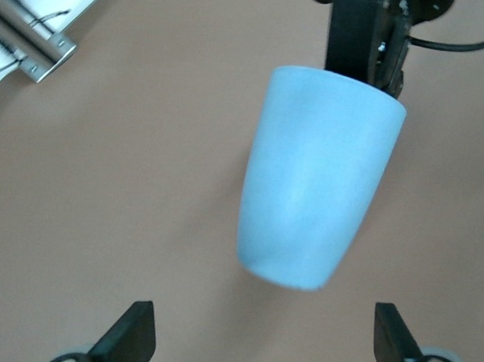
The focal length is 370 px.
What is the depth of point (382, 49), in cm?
29.9
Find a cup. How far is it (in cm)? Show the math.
Location: (328, 128)
Endpoints: (276, 282), (344, 77)
Size in pixels = √((344 - 276)² + (282 - 77)²) = 216 px
Real size ≈ 14.9 cm
Distance from the camera = focal length · real size / size in pixels = 370 · 14.9 / 216 = 25.5 cm
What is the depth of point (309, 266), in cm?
26.0
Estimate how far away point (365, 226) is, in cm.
58.8
